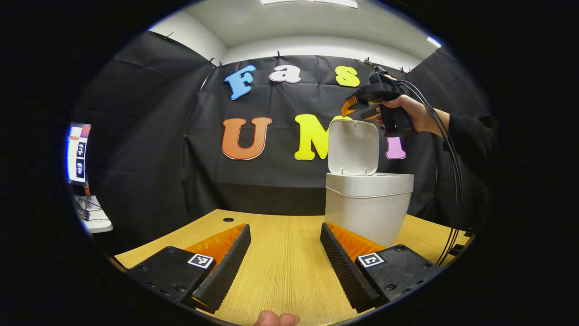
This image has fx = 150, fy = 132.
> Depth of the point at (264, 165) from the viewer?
74.9 centimetres.
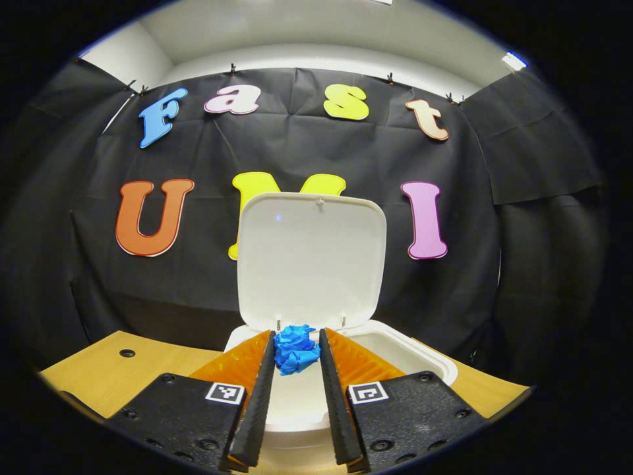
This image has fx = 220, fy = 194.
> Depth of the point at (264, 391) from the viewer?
6.7 centimetres.
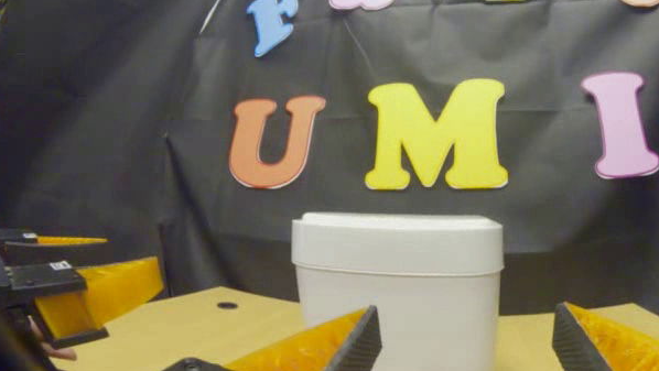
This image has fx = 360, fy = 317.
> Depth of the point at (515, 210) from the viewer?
69.7 centimetres.
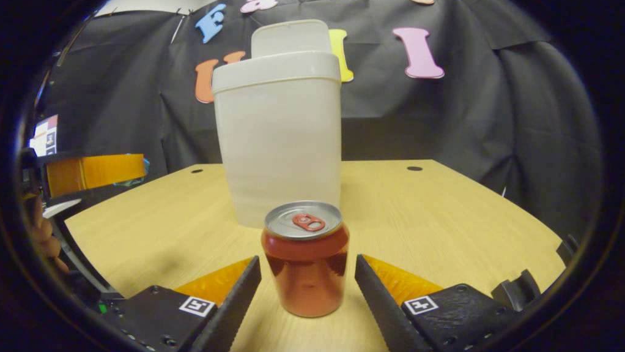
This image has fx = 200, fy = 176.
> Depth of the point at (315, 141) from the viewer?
26.2 centimetres.
